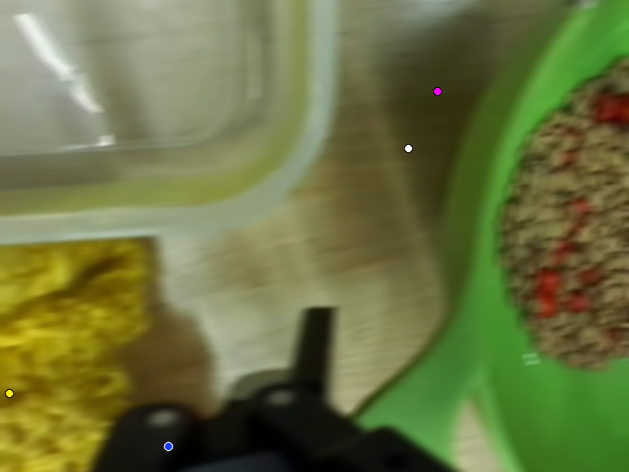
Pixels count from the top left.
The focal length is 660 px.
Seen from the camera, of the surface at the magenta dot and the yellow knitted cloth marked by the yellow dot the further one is the surface at the magenta dot.
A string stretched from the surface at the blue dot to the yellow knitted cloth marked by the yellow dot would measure 8 cm.
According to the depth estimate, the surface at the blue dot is 10 cm from the camera.
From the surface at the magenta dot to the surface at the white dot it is 2 cm.
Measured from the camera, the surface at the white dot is 21 cm away.
